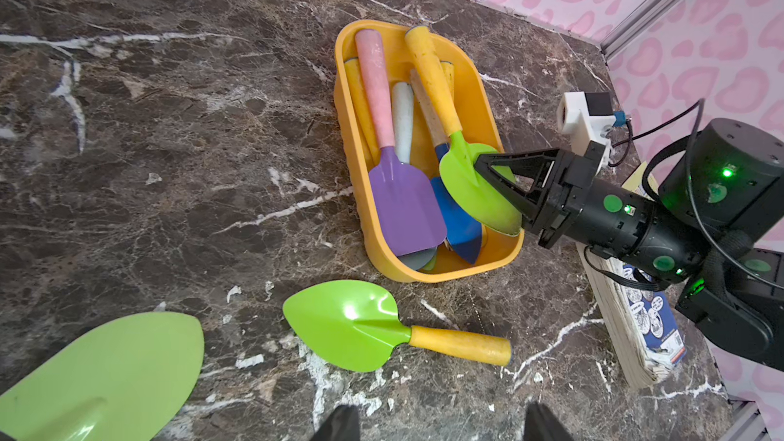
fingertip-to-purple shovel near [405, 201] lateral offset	Left 35 mm
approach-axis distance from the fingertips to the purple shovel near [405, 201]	237 mm
